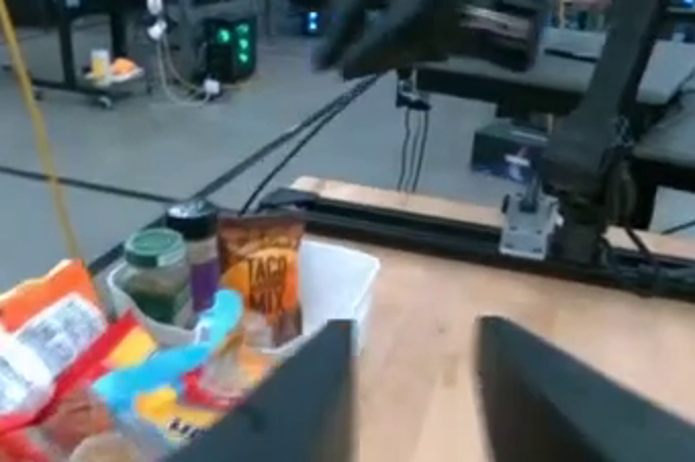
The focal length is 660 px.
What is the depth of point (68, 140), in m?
3.59
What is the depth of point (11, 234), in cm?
258.5
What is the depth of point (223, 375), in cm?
34.6
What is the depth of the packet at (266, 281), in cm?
53.8
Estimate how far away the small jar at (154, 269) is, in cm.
50.6
